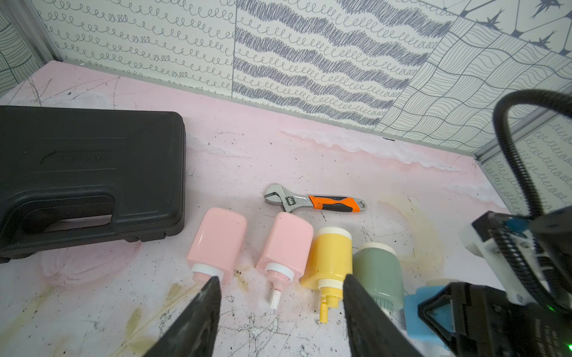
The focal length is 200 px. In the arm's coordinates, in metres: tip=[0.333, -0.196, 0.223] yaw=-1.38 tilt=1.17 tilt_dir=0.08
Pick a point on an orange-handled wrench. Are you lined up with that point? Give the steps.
Orange-handled wrench: at (312, 200)
Where the gripper would land if lowered straight down: (240, 325)
Offset right in the image ≈ 0.107 m
Offset up in the image ≈ 0.176 m
Image right, in the arm's axes = (cos(yaw), sin(yaw)) = (cos(-1.38), sin(-1.38)) = (0.190, -0.982)
Image up, in the arm's axes = (-sin(yaw), cos(yaw)) = (0.982, 0.190)
Move = offset right × image right + offset up × image up = 0.107 × (0.190, -0.982) + 0.176 × (0.982, 0.190) = (0.193, -0.072) m
New position = tip + move = (0.333, -0.196) + (0.193, -0.072) = (0.526, -0.268) m
Distance to move = √(0.193² + (-0.072)²) = 0.206 m
Lined up (within 0.02 m)? 0.206 ≥ 0.02, so no
